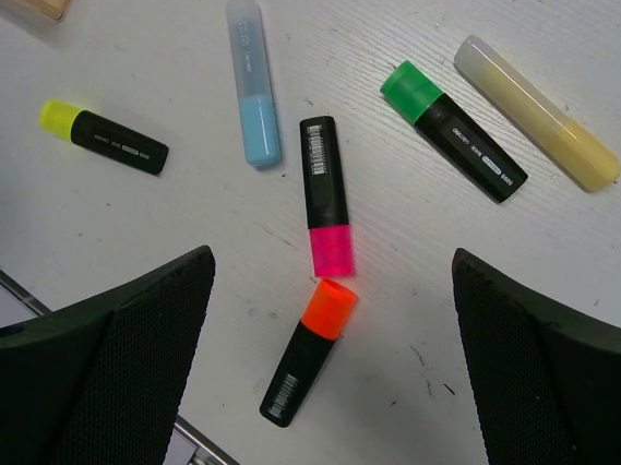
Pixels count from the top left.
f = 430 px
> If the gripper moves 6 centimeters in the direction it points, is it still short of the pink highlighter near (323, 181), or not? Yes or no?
yes
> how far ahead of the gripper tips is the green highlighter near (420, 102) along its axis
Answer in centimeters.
13.7 centimeters
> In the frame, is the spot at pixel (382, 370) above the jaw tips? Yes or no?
no
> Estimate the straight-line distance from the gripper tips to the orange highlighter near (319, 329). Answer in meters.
0.142 meters
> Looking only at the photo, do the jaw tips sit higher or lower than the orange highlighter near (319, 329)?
higher
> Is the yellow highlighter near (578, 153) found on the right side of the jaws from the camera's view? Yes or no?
yes
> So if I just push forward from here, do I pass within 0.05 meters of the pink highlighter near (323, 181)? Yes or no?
no
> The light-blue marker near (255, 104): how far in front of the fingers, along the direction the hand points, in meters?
0.155 meters
